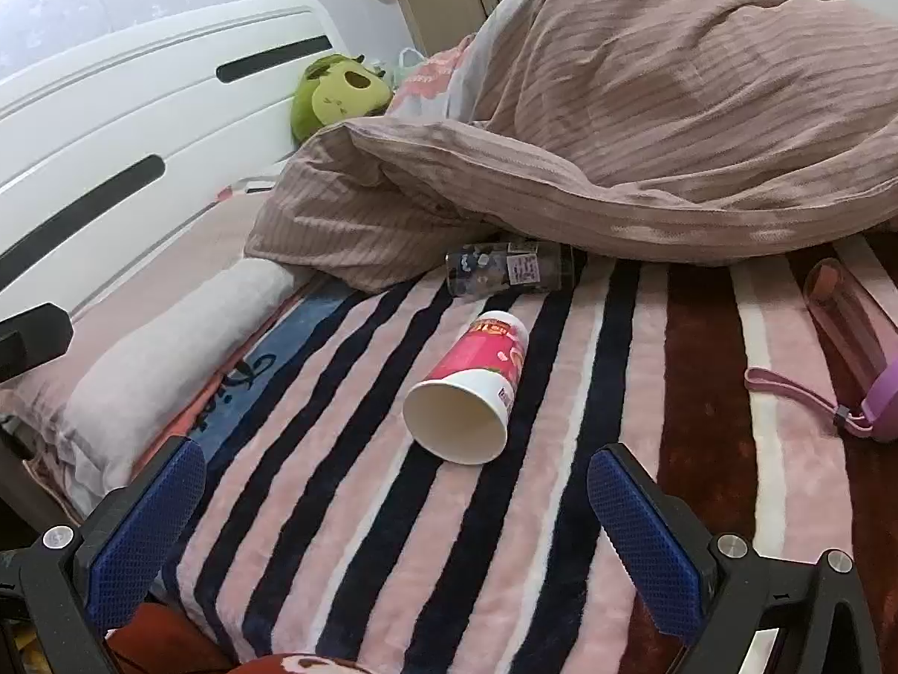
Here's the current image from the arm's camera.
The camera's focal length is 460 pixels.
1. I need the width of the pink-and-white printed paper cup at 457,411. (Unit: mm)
66 millimeters.
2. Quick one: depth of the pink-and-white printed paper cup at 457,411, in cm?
34.3 centimeters.
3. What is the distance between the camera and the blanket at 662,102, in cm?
38.2 centimeters.
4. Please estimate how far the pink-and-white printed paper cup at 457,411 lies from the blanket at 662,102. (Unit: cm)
37.8 centimeters.
